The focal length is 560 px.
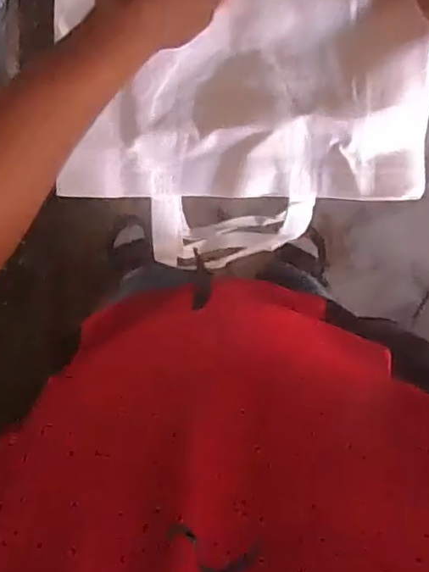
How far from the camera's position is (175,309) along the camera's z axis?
488 mm

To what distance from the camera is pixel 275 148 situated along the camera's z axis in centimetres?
50.2

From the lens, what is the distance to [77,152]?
511 mm

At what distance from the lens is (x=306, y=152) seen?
1.672 ft

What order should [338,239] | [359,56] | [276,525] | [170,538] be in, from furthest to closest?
[338,239], [359,56], [276,525], [170,538]

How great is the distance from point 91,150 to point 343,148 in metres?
0.237

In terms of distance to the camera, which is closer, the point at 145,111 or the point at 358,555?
the point at 358,555

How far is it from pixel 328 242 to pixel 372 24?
0.927 metres

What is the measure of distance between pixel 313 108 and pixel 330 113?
0.016 m

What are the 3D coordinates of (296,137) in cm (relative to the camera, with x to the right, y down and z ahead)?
(7.5, -13.8, 50.1)

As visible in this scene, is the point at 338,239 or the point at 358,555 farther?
the point at 338,239

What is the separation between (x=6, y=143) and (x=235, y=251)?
363mm

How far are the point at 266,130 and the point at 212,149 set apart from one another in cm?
5.2

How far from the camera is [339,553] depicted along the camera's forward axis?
248 mm

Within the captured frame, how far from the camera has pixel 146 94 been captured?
0.493 meters

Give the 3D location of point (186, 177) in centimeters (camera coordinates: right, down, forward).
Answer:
(-2.7, -10.5, 52.0)

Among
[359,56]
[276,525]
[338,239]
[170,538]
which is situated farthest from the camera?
[338,239]

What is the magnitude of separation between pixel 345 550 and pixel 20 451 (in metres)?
0.163

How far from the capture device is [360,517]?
0.267 metres

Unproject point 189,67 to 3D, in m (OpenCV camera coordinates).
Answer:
(-0.023, -0.203, 0.489)

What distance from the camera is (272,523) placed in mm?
258

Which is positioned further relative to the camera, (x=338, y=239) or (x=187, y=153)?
(x=338, y=239)

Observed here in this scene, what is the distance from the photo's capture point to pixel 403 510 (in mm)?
270
